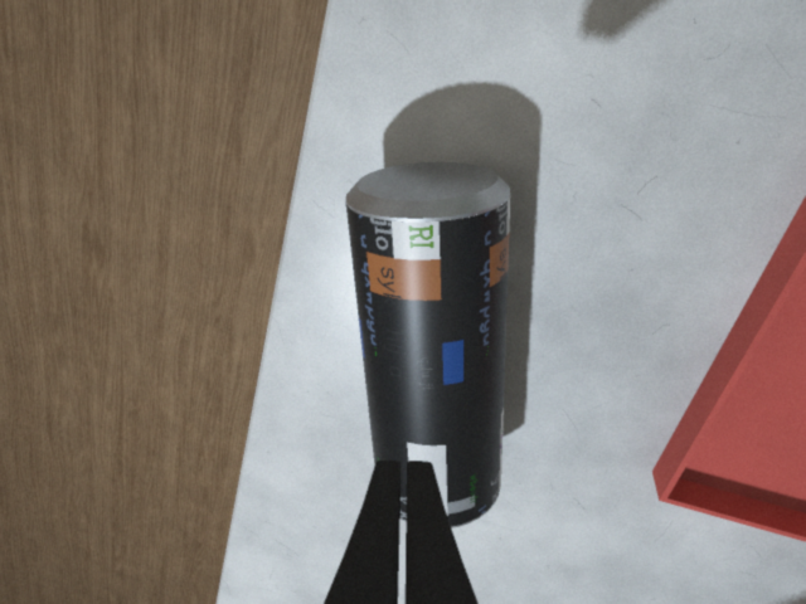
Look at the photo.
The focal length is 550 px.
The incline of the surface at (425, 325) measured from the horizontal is 5 deg.
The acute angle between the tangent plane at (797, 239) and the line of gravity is 0 deg.
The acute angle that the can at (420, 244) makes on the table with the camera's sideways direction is 87 deg.
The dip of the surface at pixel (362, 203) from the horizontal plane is 59 deg.
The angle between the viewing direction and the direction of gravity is 31 deg.
